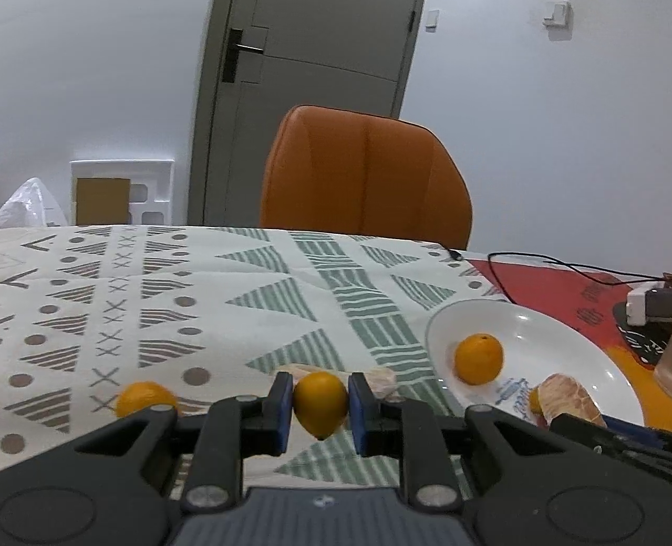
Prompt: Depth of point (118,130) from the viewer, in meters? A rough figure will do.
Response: 1.36

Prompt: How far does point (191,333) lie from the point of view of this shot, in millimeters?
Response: 283

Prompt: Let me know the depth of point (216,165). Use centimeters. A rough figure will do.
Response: 158

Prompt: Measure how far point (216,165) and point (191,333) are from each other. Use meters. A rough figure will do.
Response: 1.44

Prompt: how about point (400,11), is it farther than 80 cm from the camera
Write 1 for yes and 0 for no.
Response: 1

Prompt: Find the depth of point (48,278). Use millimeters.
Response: 306

